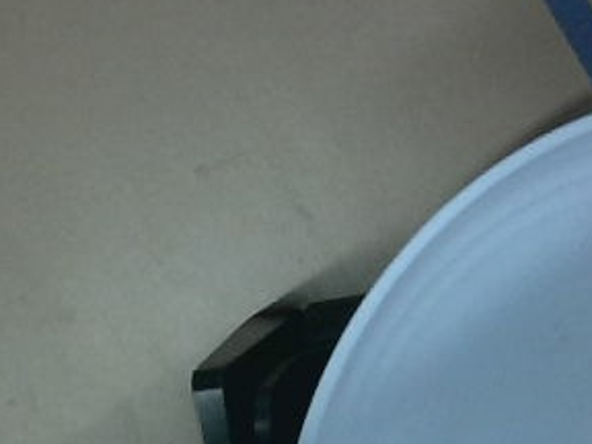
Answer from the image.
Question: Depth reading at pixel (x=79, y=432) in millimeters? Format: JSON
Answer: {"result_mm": 292}

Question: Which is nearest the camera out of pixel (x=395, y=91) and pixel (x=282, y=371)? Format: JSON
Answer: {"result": "pixel (x=282, y=371)"}

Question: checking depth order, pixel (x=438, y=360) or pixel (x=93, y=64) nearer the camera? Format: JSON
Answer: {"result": "pixel (x=438, y=360)"}

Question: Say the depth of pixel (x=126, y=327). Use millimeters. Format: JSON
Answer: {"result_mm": 288}

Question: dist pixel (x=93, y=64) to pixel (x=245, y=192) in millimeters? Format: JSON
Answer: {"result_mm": 58}

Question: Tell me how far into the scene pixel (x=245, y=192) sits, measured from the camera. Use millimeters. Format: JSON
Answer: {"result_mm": 280}

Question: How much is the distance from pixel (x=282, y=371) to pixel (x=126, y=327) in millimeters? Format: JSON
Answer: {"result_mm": 80}

